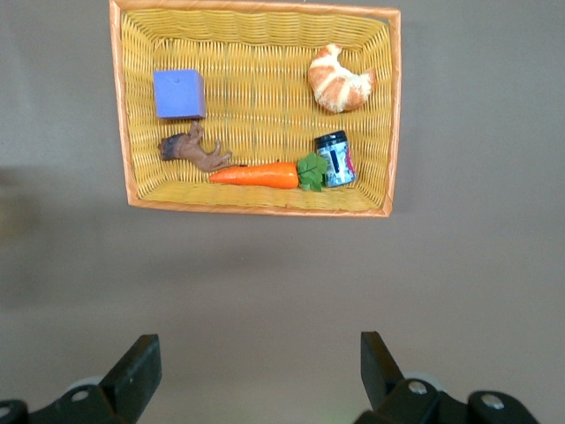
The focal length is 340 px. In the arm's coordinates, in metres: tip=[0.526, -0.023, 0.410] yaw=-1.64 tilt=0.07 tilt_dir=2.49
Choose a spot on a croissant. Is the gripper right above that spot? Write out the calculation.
Croissant: at (342, 90)
Going straight down, the gripper lands at: (284, 212)
Error right in the picture ≈ 0.084 m
Error up in the picture ≈ 0.172 m
Picture right, in the arm's axes = (cos(yaw), sin(yaw)) = (cos(-1.64), sin(-1.64)) = (-0.069, -0.998)
Picture up, in the arm's axes = (-sin(yaw), cos(yaw)) = (0.998, -0.069)
Move = error right × picture right + error up × picture up = 0.084 × (-0.069, -0.998) + 0.172 × (0.998, -0.069) = (0.166, -0.096) m
Goal = tip + move = (0.526, -0.023) + (0.166, -0.096) = (0.692, -0.119) m
Distance to move = √(0.166² + (-0.096)²) = 0.192 m
Lined up (within 0.02 m)? 0.192 ≥ 0.02, so no
